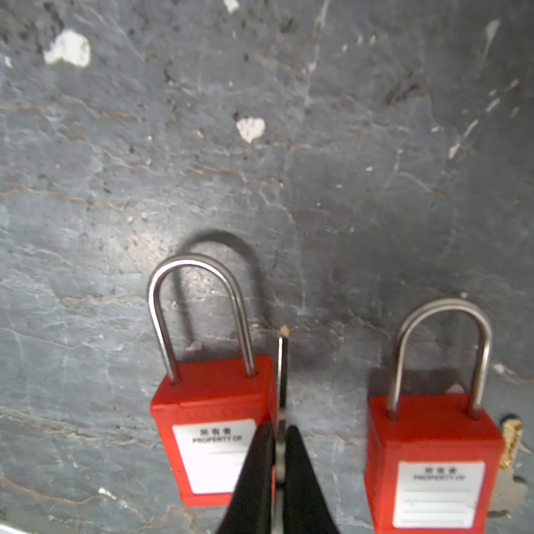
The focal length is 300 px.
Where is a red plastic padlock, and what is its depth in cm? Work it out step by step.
Pixel: (434, 440)
Edges: (369, 416), (488, 416)
Size in pixels = 488 - 369 = 119 px
Physical size ≈ 3.9 cm
Depth = focal length × physical size / size in pixels = 300 × 3.9 / 119 = 9.8 cm
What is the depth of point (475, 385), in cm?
9.9
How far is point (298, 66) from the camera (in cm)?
7.9
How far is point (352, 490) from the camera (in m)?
0.131
